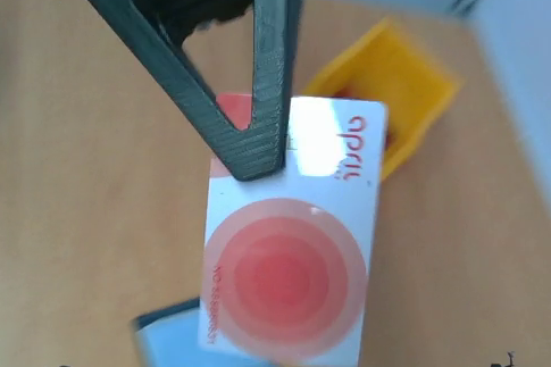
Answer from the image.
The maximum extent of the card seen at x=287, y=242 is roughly 0.08 m.
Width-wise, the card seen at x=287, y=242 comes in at 0.05 m.
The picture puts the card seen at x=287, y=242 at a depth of 0.13 m.
